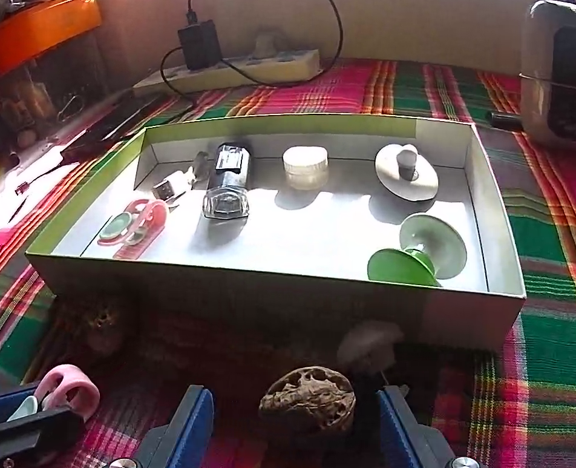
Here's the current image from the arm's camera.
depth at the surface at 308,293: 13 centimeters
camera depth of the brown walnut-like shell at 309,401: 10 centimeters
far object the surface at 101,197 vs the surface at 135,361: the surface at 101,197
